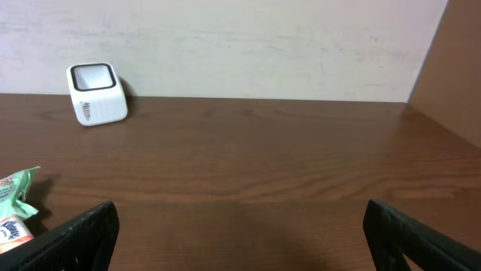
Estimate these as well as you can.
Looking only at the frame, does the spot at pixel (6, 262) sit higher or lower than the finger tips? Lower
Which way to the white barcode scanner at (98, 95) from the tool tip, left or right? Left
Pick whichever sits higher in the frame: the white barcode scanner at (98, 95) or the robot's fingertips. The white barcode scanner at (98, 95)
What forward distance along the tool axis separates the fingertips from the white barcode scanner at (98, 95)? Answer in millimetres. 358 mm
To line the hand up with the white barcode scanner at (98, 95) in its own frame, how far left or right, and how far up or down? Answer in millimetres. 259 mm left, 47 mm down
